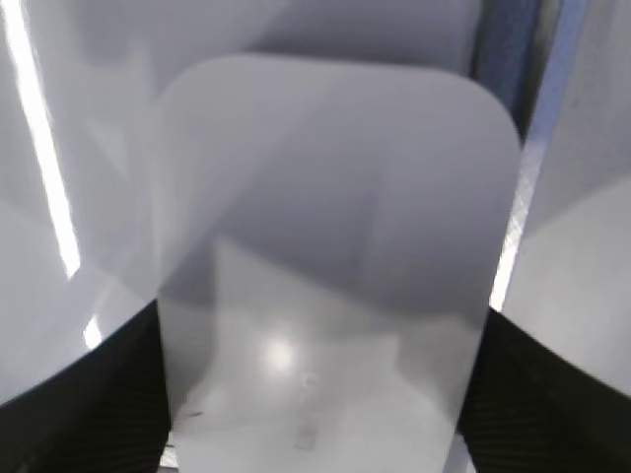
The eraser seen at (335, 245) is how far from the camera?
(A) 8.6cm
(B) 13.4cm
A
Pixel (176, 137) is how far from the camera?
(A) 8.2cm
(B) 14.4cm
A
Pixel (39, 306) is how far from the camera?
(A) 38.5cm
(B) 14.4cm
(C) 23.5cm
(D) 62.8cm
B
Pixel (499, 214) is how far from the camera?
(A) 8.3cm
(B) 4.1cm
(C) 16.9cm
A
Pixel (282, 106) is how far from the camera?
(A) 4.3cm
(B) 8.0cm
B
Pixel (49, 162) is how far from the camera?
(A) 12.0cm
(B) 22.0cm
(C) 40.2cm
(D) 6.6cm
A
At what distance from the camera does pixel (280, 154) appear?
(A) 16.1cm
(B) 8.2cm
B
